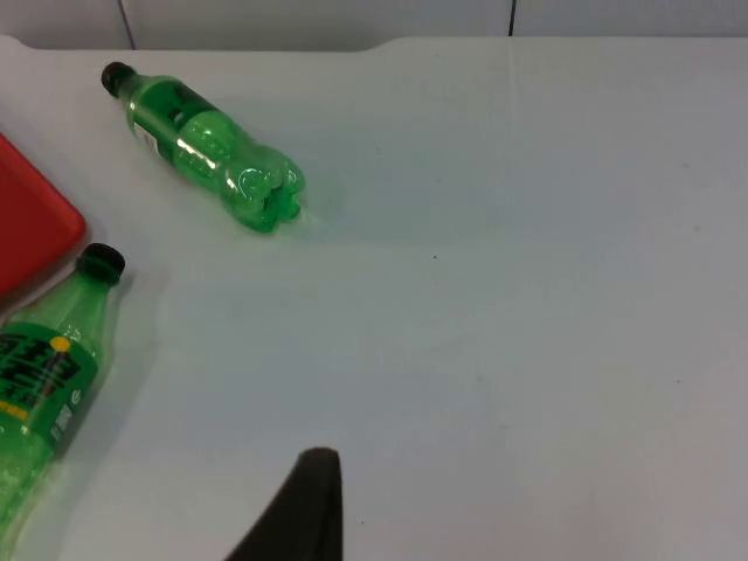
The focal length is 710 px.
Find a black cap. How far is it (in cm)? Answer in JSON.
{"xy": [99, 262], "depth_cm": 48.9}
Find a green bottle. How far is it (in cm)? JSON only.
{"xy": [193, 134], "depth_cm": 54.5}
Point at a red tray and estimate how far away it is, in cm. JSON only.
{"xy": [42, 227], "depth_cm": 56.0}
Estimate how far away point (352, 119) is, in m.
0.64
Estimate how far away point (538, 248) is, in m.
0.54
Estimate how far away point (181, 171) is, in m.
0.57
